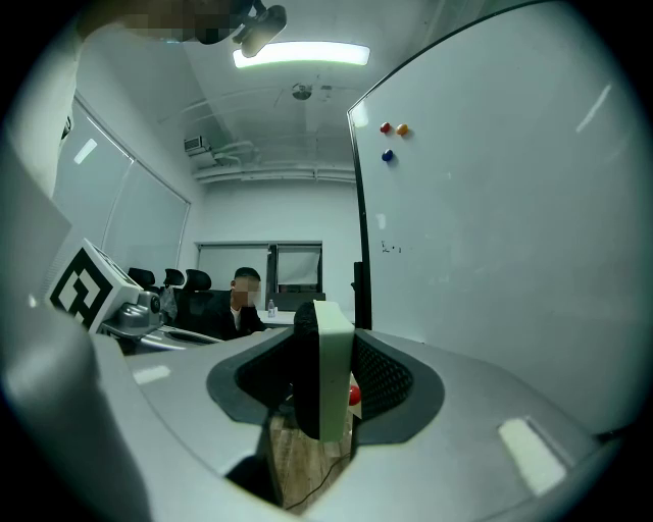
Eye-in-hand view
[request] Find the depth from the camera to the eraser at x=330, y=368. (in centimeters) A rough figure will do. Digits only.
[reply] 9
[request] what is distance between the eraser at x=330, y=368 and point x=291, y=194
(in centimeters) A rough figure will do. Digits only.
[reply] 261
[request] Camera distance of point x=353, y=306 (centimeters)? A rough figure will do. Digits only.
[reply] 214
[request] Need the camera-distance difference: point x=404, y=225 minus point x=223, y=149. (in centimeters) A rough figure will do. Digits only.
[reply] -161
